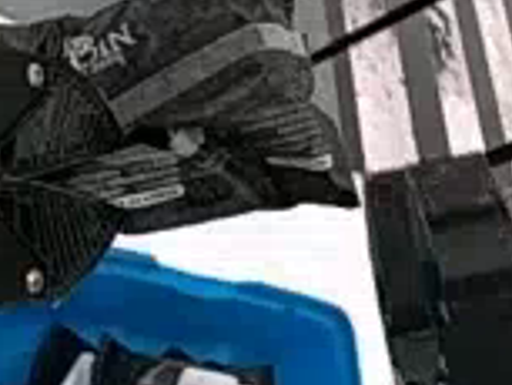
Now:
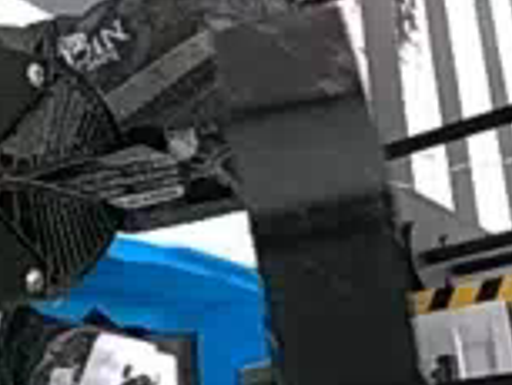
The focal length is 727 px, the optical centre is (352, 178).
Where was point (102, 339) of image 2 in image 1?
[186, 373]
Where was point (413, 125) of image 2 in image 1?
[457, 152]
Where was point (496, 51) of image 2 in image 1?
out of view
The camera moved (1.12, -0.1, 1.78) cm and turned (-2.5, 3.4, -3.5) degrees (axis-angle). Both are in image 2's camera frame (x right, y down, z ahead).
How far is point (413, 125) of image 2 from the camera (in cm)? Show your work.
Match in image 1: (457, 152)
Lens distortion: small
Corrected for the turn = (457, 152) rotated by (2.5, -3.4, 3.5) degrees = (416, 126)
Disparity in x = 416 − 413 = 3 px, too small to triangulate
Depth ≈ 319.1 cm
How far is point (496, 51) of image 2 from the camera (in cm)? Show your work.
Match in image 1: out of view, so can't triangulate
Depth ≈ 476.8 cm
